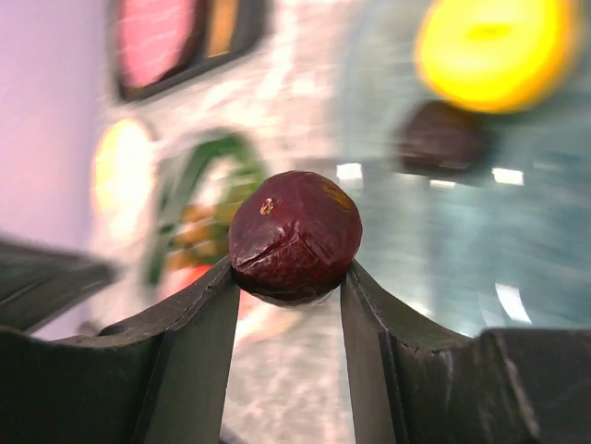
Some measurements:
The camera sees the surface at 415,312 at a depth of 9 cm.
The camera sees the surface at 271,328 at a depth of 40 cm.
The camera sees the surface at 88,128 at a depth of 70 cm.
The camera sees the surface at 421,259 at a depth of 30 cm.
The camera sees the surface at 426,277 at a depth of 29 cm.
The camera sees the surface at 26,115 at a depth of 62 cm.
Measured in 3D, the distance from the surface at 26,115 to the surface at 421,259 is 70 cm.
